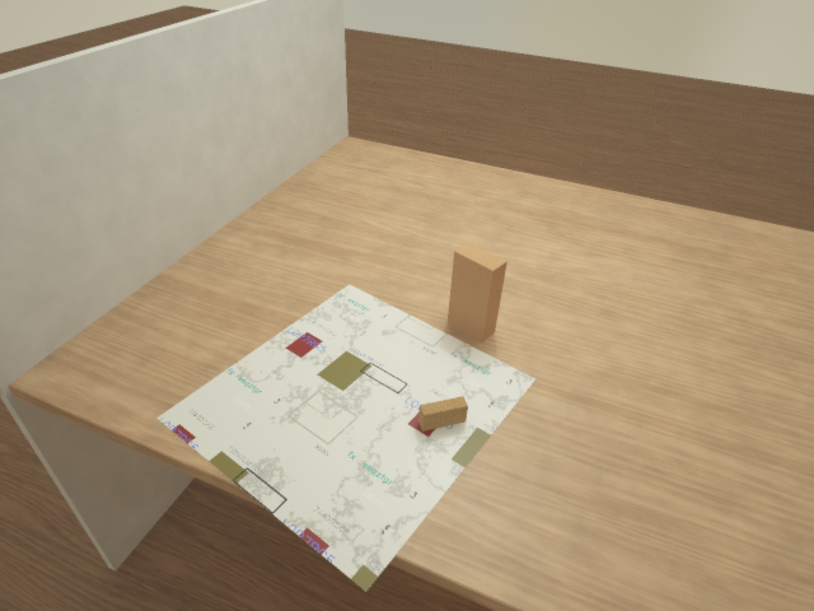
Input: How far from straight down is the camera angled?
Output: 51°
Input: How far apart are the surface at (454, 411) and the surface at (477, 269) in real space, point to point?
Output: 241 mm
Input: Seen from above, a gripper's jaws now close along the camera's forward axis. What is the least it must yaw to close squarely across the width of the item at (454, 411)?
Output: 16°
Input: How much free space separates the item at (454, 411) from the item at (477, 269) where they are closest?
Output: 168 mm
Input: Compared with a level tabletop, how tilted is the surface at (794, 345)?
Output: 0°
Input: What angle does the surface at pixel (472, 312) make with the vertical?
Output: 0°
